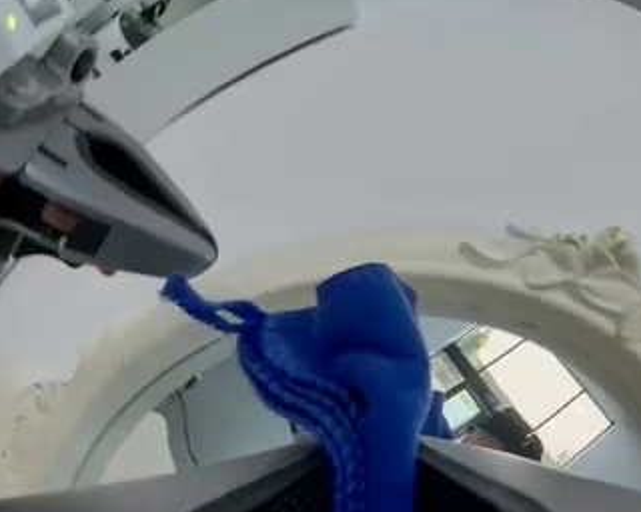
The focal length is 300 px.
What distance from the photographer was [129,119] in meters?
0.880

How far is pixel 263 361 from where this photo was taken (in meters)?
0.100

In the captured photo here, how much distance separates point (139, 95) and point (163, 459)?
3.368 ft

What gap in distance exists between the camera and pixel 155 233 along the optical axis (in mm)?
131

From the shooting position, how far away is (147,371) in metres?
0.258

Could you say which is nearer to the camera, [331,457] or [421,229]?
[331,457]

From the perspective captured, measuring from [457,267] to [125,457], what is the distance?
2.648ft

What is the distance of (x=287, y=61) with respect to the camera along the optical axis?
0.852m

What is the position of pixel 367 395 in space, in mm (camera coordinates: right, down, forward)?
(13, 41, 82)

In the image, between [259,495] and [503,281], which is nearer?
[259,495]

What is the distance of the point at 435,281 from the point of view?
18.3 centimetres

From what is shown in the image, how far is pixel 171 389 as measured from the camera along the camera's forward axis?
0.280 meters

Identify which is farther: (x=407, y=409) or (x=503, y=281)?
(x=503, y=281)

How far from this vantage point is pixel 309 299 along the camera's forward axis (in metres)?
0.226

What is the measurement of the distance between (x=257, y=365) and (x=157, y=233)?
0.253 feet

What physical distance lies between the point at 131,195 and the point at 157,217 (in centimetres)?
1.5

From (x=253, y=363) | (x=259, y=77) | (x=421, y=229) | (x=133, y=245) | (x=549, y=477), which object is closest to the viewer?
(x=549, y=477)

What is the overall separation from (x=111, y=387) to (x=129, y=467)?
52.8cm

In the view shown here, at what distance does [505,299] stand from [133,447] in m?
0.846

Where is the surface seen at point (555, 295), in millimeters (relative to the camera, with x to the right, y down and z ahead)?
(131, 20, 137)

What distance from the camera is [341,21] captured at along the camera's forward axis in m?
0.885

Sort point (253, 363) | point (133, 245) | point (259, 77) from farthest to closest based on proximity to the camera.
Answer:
point (259, 77) > point (133, 245) > point (253, 363)

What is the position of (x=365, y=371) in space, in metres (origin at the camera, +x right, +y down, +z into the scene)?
(0.013, 0.034, 0.085)
